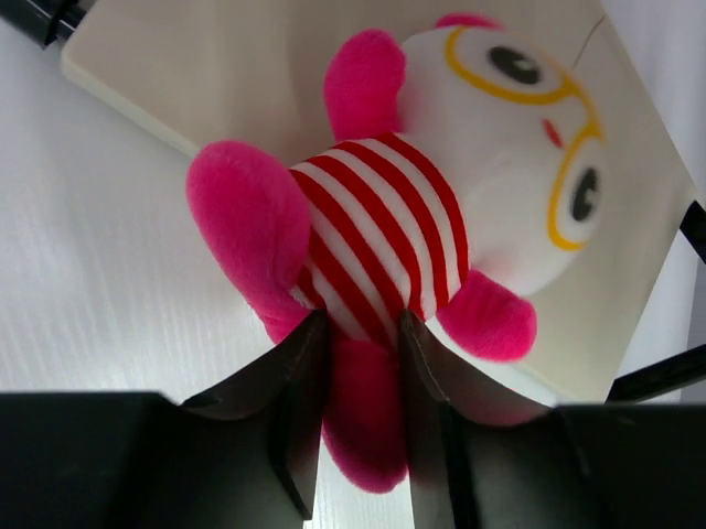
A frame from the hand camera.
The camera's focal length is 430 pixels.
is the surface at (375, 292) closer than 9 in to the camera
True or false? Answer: True.
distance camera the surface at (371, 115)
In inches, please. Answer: I'd estimate 6.1 in.
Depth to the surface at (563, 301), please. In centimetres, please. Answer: Depth: 33.0 cm.
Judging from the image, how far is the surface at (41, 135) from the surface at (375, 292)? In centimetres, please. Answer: 14.6 cm or so.
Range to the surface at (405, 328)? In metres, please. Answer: Around 0.120 m.
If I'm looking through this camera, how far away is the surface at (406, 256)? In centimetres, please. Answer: Looks like 13.4 cm.
